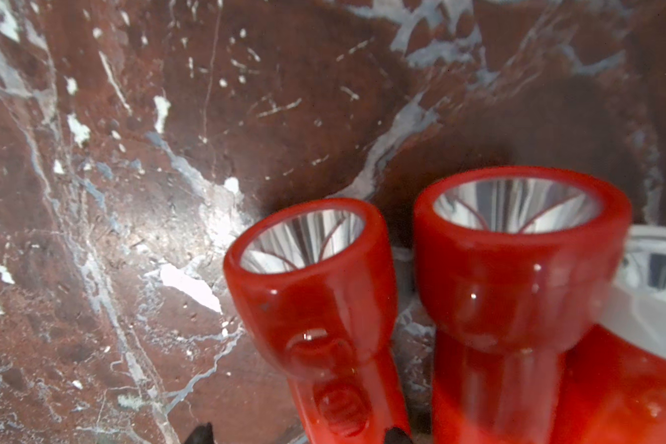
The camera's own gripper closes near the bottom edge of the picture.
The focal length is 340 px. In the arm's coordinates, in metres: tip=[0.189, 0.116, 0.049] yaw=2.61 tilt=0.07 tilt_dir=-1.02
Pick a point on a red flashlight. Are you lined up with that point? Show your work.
Red flashlight: pixel (337, 257)
Spot straight below the gripper: (298, 416)
Gap right in the image ≈ 0.009 m
Gap up in the image ≈ 0.052 m
Image right, in the arm's axes = (cos(yaw), sin(yaw)) = (cos(2.61), sin(2.61)) = (-0.862, 0.507)
Image up, in the arm's axes = (-sin(yaw), cos(yaw)) = (-0.507, -0.862)
Move = gap right × image right + gap up × image up = 0.009 × (-0.862, 0.507) + 0.052 × (-0.507, -0.862) = (-0.034, -0.040) m
New position = tip + move = (0.189, 0.116) + (-0.034, -0.040) = (0.155, 0.076) m
Distance to move = √((-0.034)² + (-0.040)²) = 0.052 m
Lined up (within 0.02 m)? 0.052 ≥ 0.02, so no
